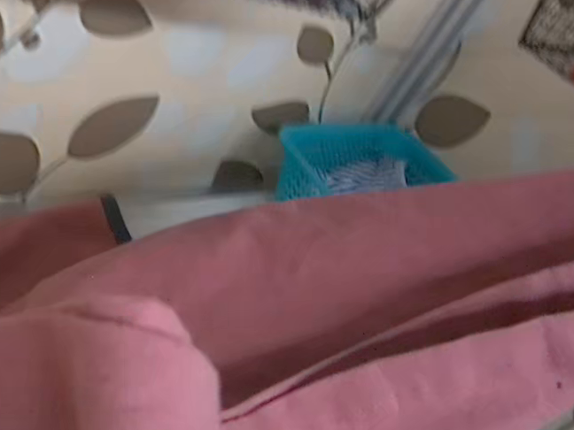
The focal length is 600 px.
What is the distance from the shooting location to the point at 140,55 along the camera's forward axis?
0.583m

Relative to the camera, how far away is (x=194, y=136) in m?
0.725

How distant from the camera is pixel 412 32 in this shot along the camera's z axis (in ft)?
2.779

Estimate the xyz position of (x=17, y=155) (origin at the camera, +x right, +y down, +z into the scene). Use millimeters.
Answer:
(-280, -58, 570)

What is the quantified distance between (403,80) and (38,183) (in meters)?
0.521

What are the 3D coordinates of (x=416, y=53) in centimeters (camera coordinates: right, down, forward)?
(16.0, -20.5, 87.0)

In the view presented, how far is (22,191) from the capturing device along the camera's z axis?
2.005ft

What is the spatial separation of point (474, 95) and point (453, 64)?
0.049 metres

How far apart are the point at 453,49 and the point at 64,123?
0.531 m

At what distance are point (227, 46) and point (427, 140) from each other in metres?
0.365

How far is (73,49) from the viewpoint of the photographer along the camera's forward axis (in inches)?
20.71

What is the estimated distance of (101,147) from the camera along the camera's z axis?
638 mm

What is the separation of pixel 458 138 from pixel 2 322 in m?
0.841

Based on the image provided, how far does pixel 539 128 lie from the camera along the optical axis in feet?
2.684

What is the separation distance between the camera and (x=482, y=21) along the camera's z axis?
33.28 inches

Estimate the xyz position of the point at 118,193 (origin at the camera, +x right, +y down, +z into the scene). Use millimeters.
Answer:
(-209, -25, 712)

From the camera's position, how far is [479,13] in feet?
2.770

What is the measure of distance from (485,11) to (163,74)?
438 mm
